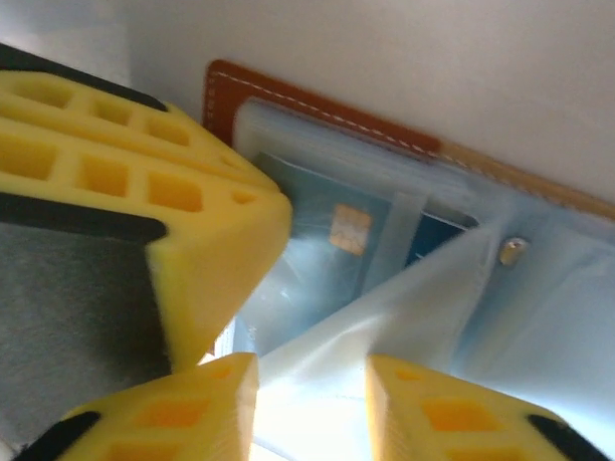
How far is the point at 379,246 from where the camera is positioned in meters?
0.096

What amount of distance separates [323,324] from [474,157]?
60 millimetres

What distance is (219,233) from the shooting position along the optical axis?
6.9 centimetres

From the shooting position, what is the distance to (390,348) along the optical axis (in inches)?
4.04

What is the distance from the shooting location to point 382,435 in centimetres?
7.8

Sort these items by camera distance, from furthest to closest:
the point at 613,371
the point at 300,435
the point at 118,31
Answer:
the point at 300,435 → the point at 118,31 → the point at 613,371

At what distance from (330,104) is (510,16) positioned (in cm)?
3.7

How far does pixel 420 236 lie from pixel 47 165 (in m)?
0.074

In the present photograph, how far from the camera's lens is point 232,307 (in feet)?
0.278

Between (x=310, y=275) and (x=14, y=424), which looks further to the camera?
(x=310, y=275)

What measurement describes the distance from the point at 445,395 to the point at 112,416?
5.6 cm

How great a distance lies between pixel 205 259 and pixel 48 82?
52 mm

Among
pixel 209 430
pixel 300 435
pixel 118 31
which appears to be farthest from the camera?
pixel 300 435

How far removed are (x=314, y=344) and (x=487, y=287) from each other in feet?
0.165

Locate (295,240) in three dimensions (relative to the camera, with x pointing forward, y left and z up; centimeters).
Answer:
(10.6, 0.3, -0.3)

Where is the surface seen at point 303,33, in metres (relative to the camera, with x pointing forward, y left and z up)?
(0.083, 0.001, 0.041)

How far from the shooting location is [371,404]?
0.090m

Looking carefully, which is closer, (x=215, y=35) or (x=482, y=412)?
(x=482, y=412)

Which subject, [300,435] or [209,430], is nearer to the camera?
[209,430]

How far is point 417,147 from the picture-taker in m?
0.082

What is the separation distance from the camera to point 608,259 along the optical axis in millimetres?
75

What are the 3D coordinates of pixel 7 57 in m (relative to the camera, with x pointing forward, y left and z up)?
(0.080, 0.061, 0.035)

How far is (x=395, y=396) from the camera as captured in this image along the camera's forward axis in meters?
0.070
